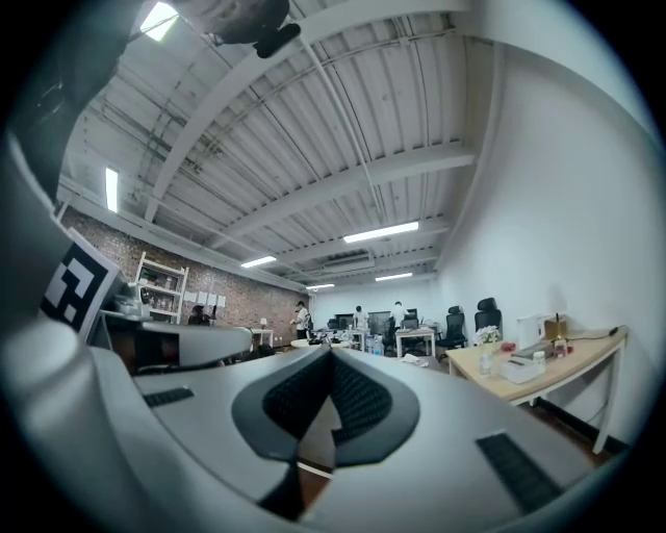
Q1. Which one's nearer, the spot at pixel <454, 326> or the spot at pixel <336, 134>?
A1. The spot at pixel <336, 134> is the nearer one.

Q2. What's the range from the camera to the spot at pixel <211, 211>?
A2. Close to 2.52 m.

Q3. Kindly provide the distance between the spot at pixel <264, 296> and the spot at pixel <336, 134>.
A3. My estimate is 5.31 m.

Q4. Find the distance between the spot at pixel <434, 293> and the spot at pixel <368, 275>.
A4. They're about 2.41 m apart.

Q5. how far away is the spot at pixel <368, 275> from the camera in this shot
A5. 5.52 m, roughly.

Q6. Depth estimate for the spot at pixel <381, 283>, please.
A6. I'd say 5.63 m.

